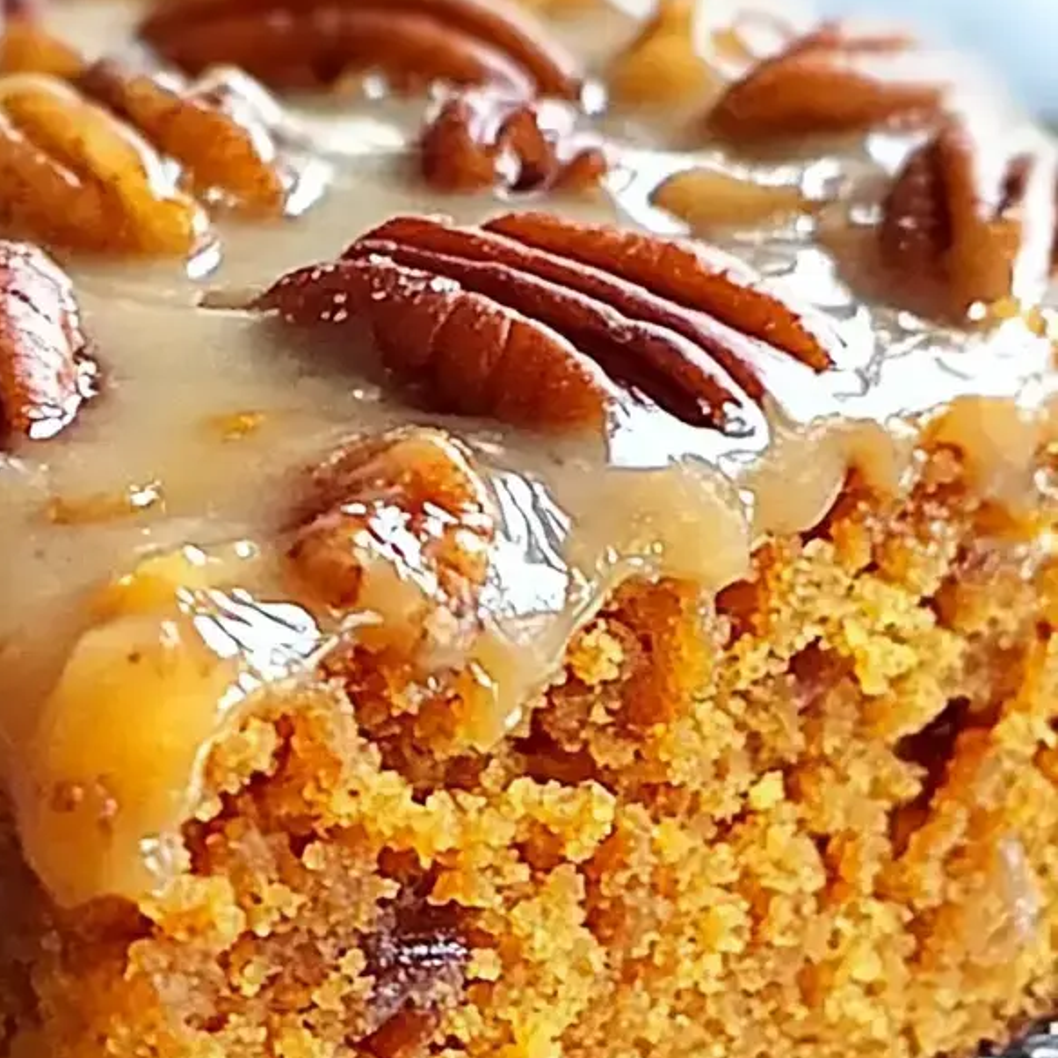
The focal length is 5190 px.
Depth-wise, how much farther is pixel (x=736, y=107) than pixel (x=127, y=573), in centimetres?
~4.8 cm.
Determine the distance from the pecan half at (x=558, y=321) to pixel (x=374, y=1049). I need it in centimetres.
~4.0 cm.
Find the distance between pixel (x=736, y=107) and pixel (x=127, y=573). I need it in centimetres.
~6.5 cm.
